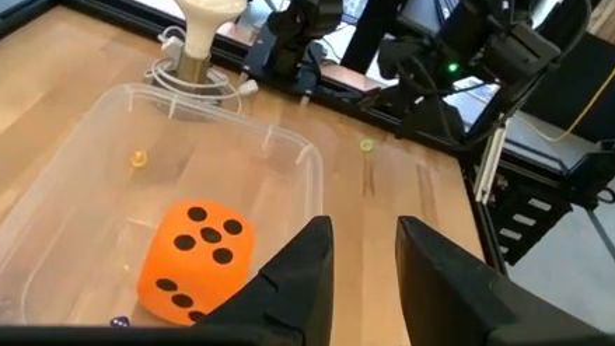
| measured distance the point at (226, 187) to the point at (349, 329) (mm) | 216 |
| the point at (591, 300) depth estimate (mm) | 2187 |
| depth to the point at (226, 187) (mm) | 545 |
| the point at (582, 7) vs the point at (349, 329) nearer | point at (349, 329) |
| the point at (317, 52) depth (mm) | 794 |
